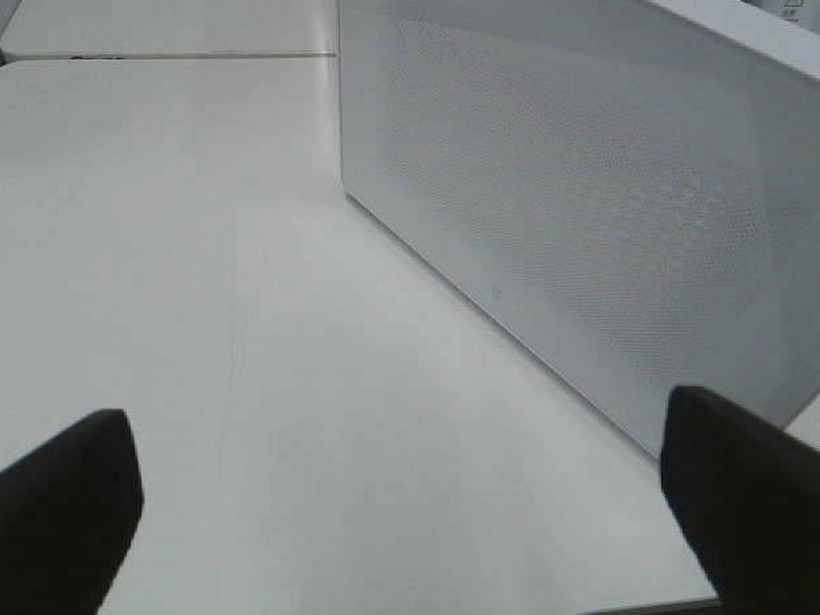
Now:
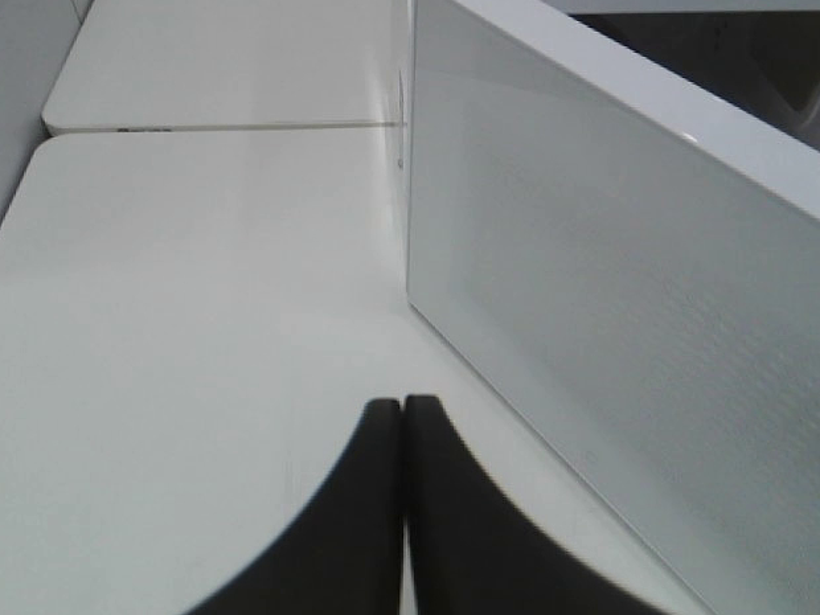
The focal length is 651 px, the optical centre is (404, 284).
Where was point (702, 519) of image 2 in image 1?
[582, 321]
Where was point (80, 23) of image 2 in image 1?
out of view
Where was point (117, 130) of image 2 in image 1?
[71, 57]
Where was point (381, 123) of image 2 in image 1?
[324, 54]
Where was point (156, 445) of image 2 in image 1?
[109, 304]
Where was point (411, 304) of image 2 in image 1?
[347, 196]
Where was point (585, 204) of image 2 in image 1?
[474, 38]
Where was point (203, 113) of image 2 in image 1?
[154, 44]
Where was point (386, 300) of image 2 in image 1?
[324, 193]
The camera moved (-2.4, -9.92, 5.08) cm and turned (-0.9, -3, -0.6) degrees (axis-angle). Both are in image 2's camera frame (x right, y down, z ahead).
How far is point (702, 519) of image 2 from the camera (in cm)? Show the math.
In image 1: (582, 321)
Lens distortion: small
With the camera's turn undone = (582, 321) rotated by (0.9, 3, 0.6) degrees = (619, 313)
Shift in y = 313 - 519 = -206 px
Pixels from centre = 313 - 284 = 29 px
Depth = (focal length * move down - pixels from centre * move ahead) / shift = (651 * (-9.92) - 29 * 5.08) / (-206) = (-6457.92 - 147.32) / (-206) = -6605.24 / (-206) = 32.1 cm
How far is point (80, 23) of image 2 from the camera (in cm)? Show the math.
In image 1: out of view, so can't triangulate
Depth ≈ 79.2 cm
